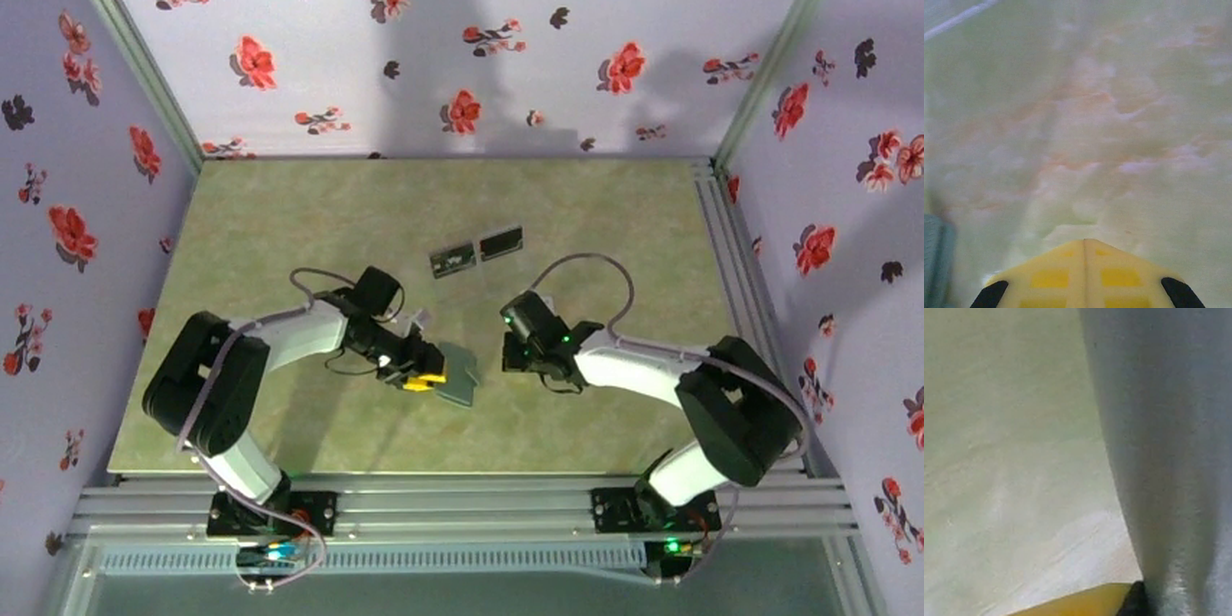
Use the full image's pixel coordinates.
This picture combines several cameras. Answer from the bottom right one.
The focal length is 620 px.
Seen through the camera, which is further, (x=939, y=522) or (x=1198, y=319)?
(x=939, y=522)

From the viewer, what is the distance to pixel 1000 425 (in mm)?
117

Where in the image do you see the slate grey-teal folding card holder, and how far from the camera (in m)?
[1166,318], 0.071 m

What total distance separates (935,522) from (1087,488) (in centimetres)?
3.6

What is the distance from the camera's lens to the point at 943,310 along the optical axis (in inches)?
3.82

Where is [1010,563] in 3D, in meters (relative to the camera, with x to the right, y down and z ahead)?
(-0.014, 0.021, 0.141)

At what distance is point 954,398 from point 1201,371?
0.05 meters

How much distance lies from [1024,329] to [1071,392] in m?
0.02

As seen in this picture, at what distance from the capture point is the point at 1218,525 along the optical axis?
3.63 inches

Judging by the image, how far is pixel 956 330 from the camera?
10.0cm

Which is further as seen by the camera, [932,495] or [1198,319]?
[932,495]

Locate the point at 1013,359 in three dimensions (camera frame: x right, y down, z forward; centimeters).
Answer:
(-1.1, -1.8, 11.1)

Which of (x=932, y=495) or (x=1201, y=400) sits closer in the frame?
(x=1201, y=400)

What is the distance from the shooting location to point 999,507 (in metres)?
0.13

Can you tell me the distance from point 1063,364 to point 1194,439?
44 millimetres

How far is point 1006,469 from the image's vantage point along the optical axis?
12.5 cm

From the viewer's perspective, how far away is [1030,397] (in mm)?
118

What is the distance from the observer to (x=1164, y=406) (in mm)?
79
